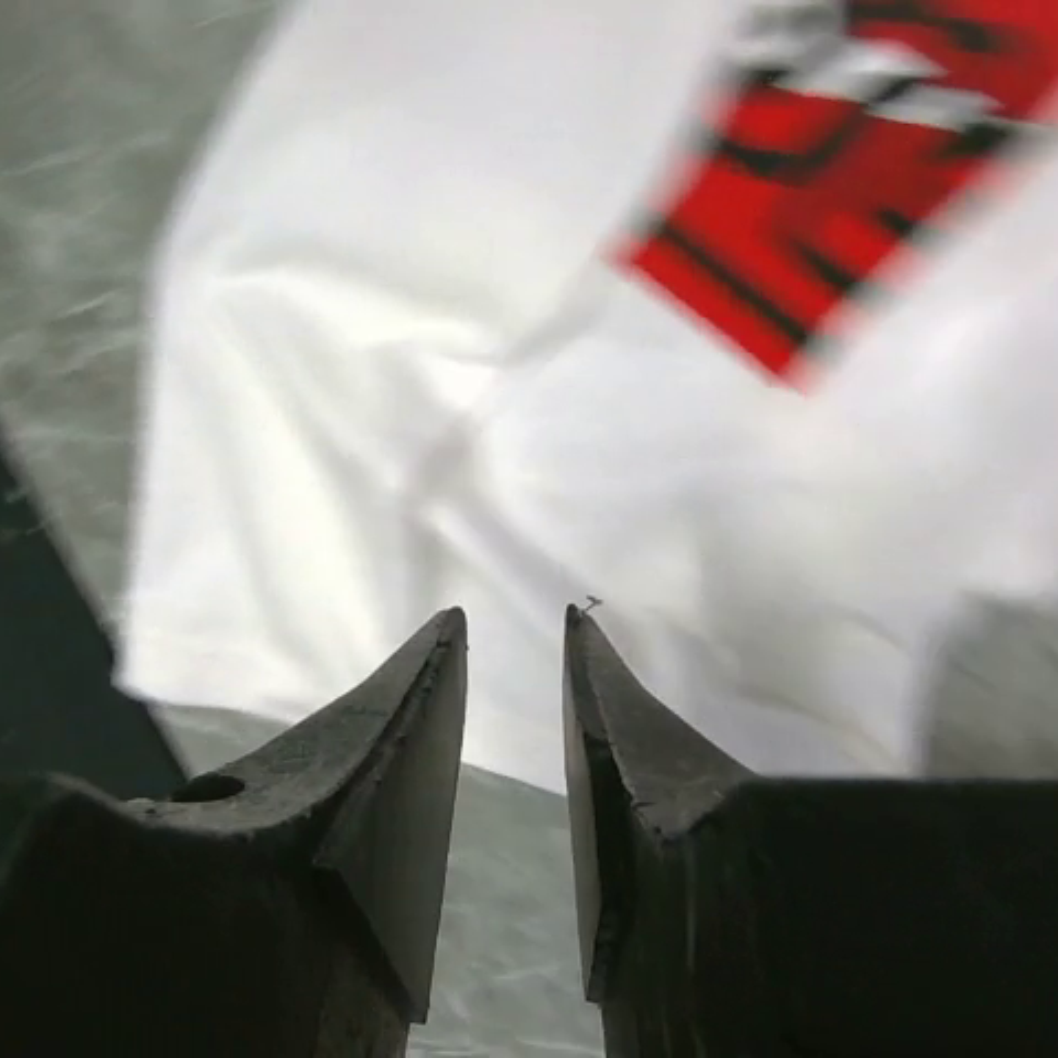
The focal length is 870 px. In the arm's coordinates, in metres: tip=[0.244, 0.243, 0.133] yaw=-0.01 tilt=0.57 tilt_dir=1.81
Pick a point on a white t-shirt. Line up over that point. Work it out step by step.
White t-shirt: pixel (781, 329)
Going straight down, the gripper lands at: (589, 458)
Error right in the image ≈ 0.053 m
Error up in the image ≈ 0.039 m
Image right, in the arm's axes = (cos(yaw), sin(yaw)) = (cos(-0.01), sin(-0.01)) = (1.000, -0.010)
Image up, in the arm's axes = (-sin(yaw), cos(yaw)) = (0.010, 1.000)
Move = error right × image right + error up × image up = 0.053 × (1.000, -0.010) + 0.039 × (0.010, 1.000) = (0.053, 0.038) m
Goal = tip + move = (0.244, 0.243) + (0.053, 0.038) = (0.297, 0.281) m
Length of the move = √(0.053² + 0.038²) = 0.065 m
Lined up before the move (within 0.02 m)? 0.065 ≥ 0.02, so no
